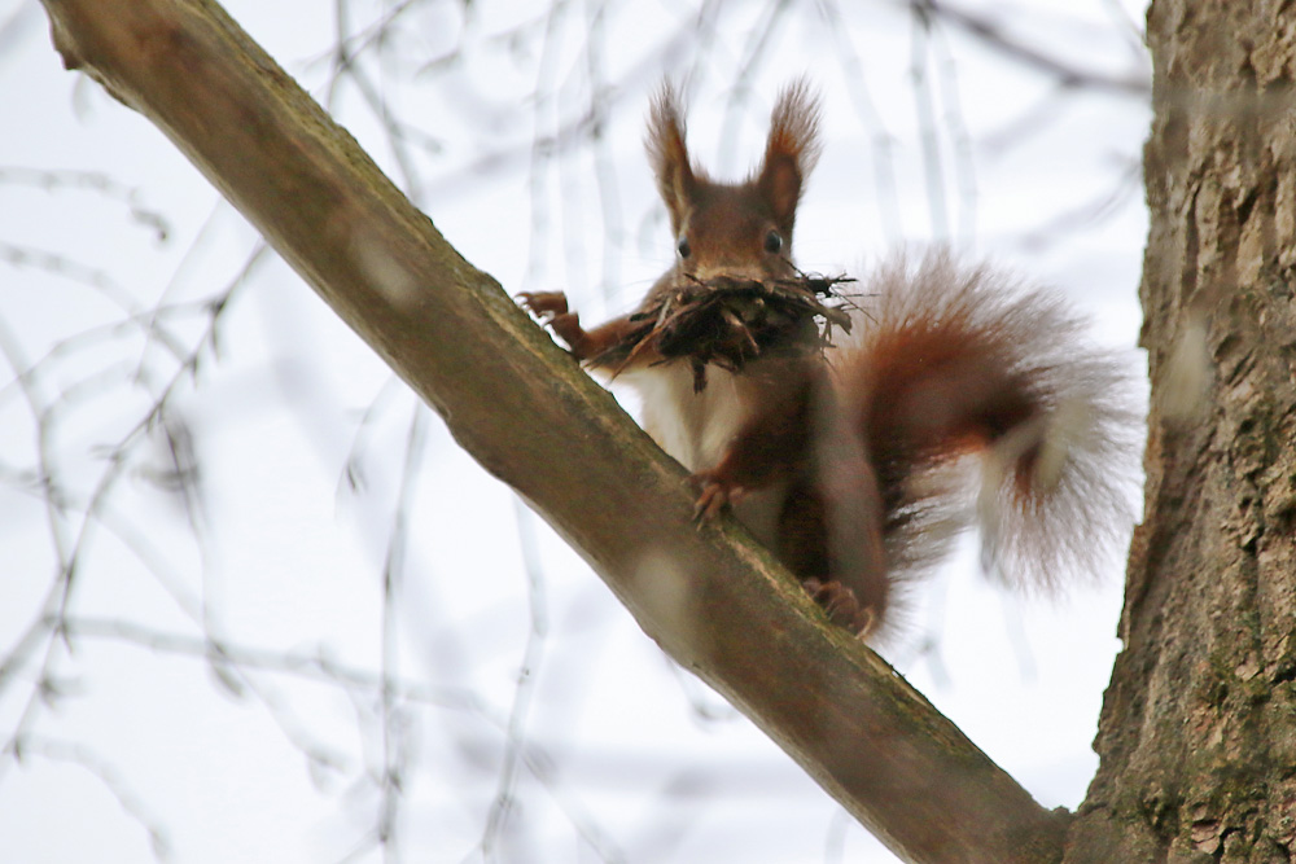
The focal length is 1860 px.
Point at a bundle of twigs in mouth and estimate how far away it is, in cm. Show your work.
Pixel: (734, 323)
Edges: (596, 359), (845, 302)
Size in pixels = √((845 - 596)² + (359 - 302)²) = 255 px
Real size ≈ 8.5 cm
Depth = focal length · real size / size in pixels = 1860 · 8.5 / 255 = 62.0 cm
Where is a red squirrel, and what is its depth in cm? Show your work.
Pixel: (868, 398)
Edges: (526, 294), (1107, 543)
Size in pixels = √((1107 - 526)² + (543 - 294)²) = 632 px
Real size ≈ 24.3 cm
Depth = focal length · real size / size in pixels = 1860 · 24.3 / 632 = 71.5 cm
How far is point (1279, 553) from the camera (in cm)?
50.9
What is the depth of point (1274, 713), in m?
0.498
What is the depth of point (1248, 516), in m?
0.518
